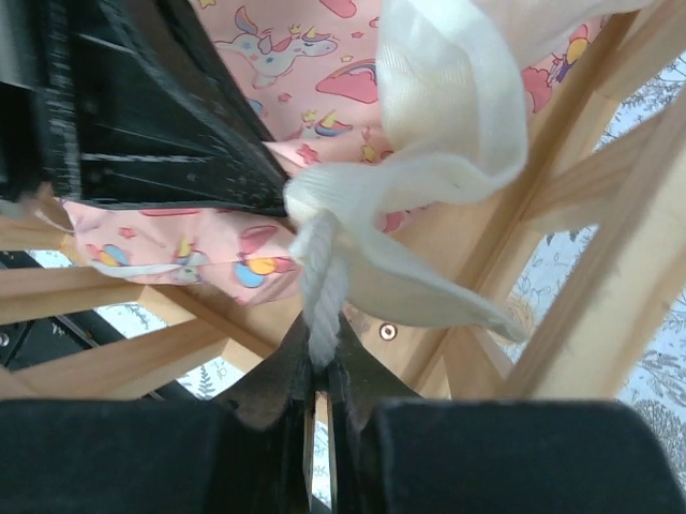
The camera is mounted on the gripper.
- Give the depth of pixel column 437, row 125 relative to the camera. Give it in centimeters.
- 16.8 centimeters
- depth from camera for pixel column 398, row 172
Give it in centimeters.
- 14.1 centimeters
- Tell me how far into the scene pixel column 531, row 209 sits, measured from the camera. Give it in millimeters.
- 274 millimeters
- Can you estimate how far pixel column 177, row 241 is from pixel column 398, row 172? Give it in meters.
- 0.101 meters
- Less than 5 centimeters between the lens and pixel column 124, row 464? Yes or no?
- Yes
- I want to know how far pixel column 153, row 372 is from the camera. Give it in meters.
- 0.225 meters
